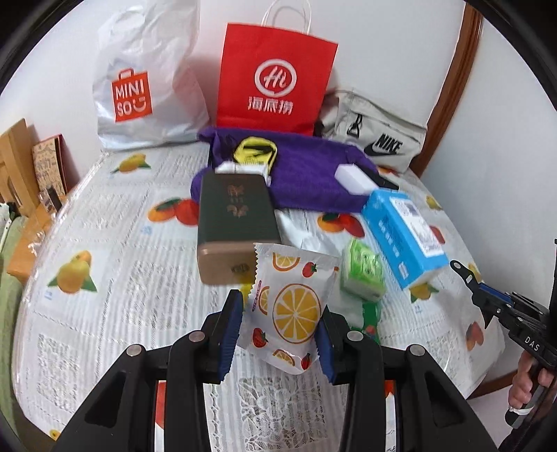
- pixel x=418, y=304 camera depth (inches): 10.1
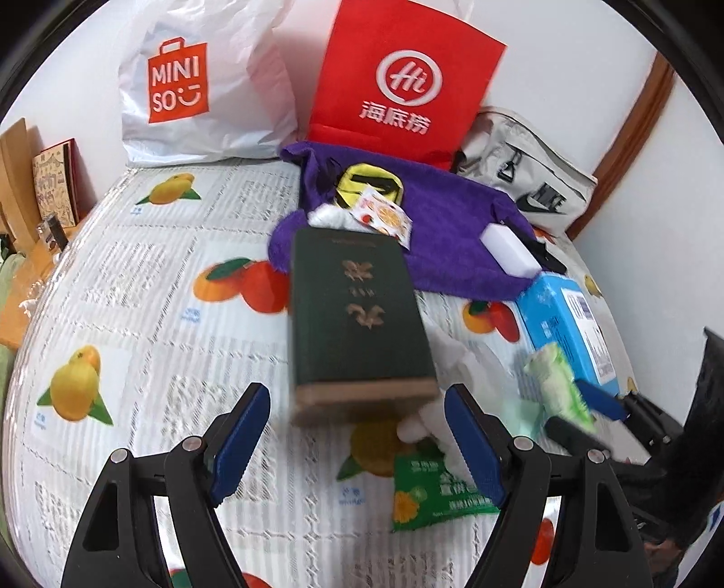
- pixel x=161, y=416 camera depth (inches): 5.6
